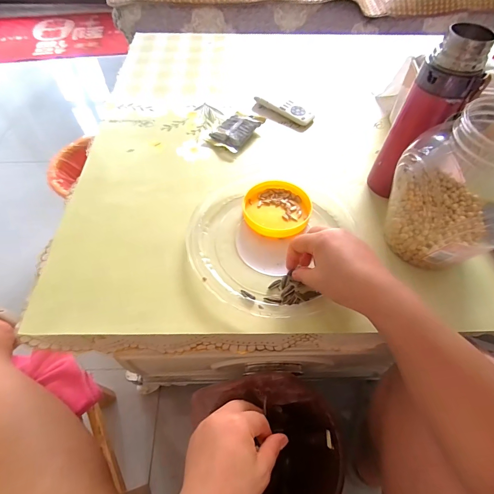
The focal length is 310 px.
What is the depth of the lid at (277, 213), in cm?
44.7
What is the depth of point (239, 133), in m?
0.546
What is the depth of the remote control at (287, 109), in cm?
59.1
